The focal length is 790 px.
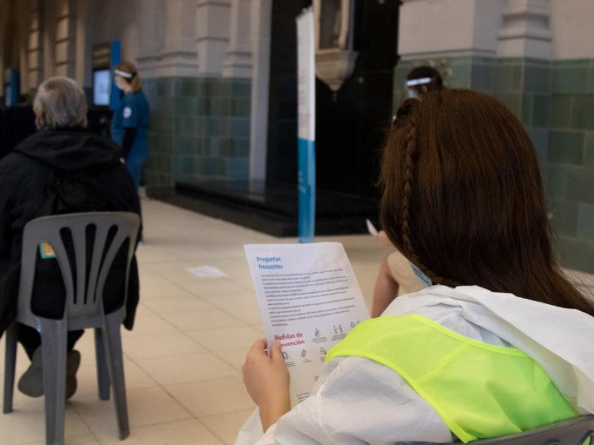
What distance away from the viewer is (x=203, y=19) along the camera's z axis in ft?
35.7

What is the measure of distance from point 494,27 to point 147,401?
443 cm

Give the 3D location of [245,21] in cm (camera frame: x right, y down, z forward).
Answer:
(-69, -269, 1064)

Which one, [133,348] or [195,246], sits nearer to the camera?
[133,348]

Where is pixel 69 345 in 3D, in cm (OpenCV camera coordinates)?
(-89, 48, 314)

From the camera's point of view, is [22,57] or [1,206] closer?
[1,206]

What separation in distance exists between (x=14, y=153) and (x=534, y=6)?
4.59 metres

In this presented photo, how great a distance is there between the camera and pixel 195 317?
4.59 metres

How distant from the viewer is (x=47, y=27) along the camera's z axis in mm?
18431

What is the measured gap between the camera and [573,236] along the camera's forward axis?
19.9 feet

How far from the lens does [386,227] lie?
1097 millimetres

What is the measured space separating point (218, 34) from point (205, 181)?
2.04m

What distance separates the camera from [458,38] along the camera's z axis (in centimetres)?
635

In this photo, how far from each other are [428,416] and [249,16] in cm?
1019

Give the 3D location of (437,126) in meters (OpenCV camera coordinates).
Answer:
(0.19, -0.13, 1.05)

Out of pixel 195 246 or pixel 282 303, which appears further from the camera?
pixel 195 246

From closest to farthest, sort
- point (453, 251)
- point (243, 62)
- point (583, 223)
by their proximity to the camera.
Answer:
1. point (453, 251)
2. point (583, 223)
3. point (243, 62)

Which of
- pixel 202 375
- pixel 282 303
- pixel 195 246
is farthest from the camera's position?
pixel 195 246

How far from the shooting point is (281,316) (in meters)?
1.24

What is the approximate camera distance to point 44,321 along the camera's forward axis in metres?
2.79

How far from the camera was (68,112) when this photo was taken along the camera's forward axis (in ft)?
9.63

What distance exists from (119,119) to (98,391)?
403 cm

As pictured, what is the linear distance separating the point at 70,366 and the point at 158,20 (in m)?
9.61
